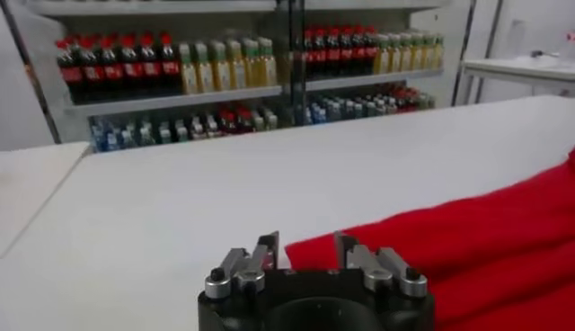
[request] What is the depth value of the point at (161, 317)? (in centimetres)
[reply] The distance between the lens and the point at (161, 317) is 23.7 cm.
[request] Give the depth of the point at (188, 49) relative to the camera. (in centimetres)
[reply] In camera coordinates, the point at (188, 49) has a depth of 124.2 cm.
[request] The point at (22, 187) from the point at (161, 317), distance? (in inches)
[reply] distance from the point at (22, 187) to the point at (161, 317) is roughly 14.2 in
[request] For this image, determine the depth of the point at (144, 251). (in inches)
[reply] Seen from the camera, the point at (144, 251) lies at a depth of 12.1 in.
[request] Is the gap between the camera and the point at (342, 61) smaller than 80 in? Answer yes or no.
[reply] Yes
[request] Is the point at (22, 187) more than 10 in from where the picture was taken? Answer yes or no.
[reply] Yes
